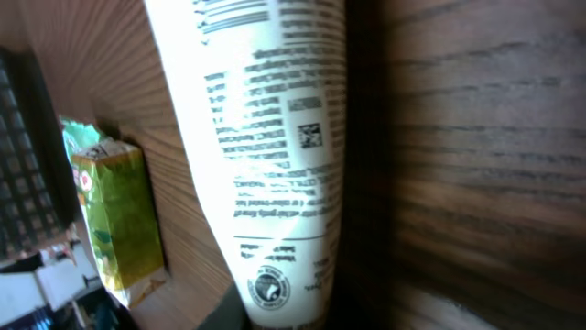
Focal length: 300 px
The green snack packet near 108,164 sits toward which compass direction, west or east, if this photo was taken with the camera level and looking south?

East.

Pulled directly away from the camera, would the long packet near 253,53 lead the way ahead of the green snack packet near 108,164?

No.

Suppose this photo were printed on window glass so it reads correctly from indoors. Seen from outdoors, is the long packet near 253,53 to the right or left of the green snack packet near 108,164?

Left.

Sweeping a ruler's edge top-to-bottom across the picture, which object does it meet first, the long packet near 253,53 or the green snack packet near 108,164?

The long packet.

